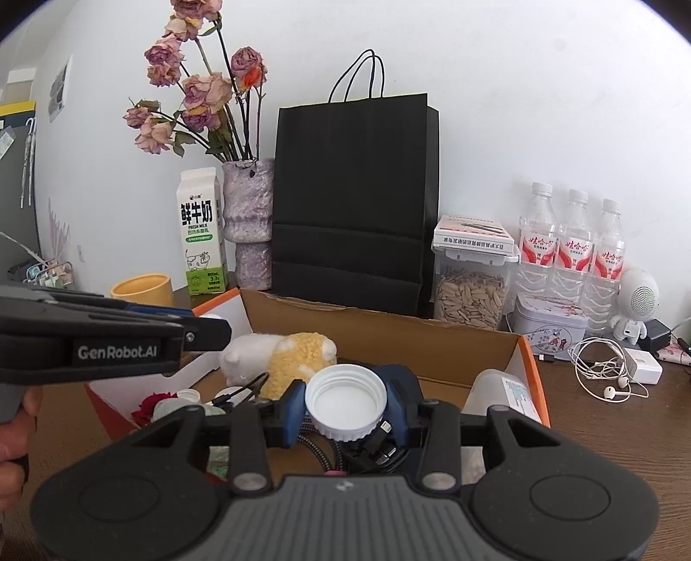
depth from camera for the surface at (125, 421)
Report lengths in centimeters. Use a full sentence.
The image puts the surface at (125, 421) at a depth of 16.2 centimetres.
depth from camera for the white cap at (345, 401)
Report lengths in centimeters. Use a full sentence.
The image puts the white cap at (345, 401) at a depth of 14.3 centimetres.
depth from camera for the surface at (434, 174)
Report lengths in centimeters. Use a full sentence.
The image puts the surface at (434, 174) at a depth of 40.9 centimetres.
depth from camera for the surface at (437, 66)
Report lengths in centimeters. Use a full sentence.
The image puts the surface at (437, 66) at a depth of 40.2 centimetres.
depth from camera for the surface at (414, 438)
Report lengths in centimeters. Use a full sentence.
The image puts the surface at (414, 438) at a depth of 9.2 centimetres.
depth from camera for the surface at (524, 509)
Report lengths in centimeters. Use a full sentence.
The image puts the surface at (524, 509) at a depth of 4.3 centimetres.
distance from camera to the surface at (149, 171) in centimeters? Use a full sentence.
In camera coordinates, the surface at (149, 171) has a depth of 76.7 centimetres.
Give me the depth of the surface at (357, 396). Report lengths in centimeters. Use a full sentence.
The depth at the surface at (357, 396) is 14.5 centimetres.
